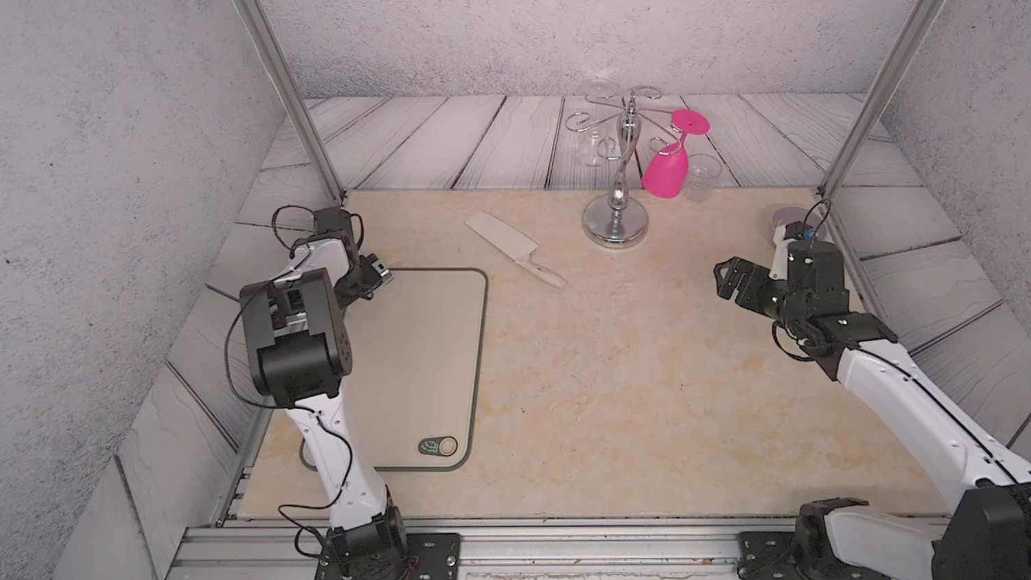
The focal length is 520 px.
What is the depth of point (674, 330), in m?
1.005
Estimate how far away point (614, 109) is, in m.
0.954
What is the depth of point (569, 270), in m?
1.097
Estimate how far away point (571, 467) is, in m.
0.836
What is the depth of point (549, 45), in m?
0.999
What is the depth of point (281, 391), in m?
0.564
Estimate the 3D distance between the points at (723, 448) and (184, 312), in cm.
86.3
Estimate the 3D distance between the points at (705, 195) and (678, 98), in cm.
25.1
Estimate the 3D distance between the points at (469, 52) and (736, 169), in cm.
66.9
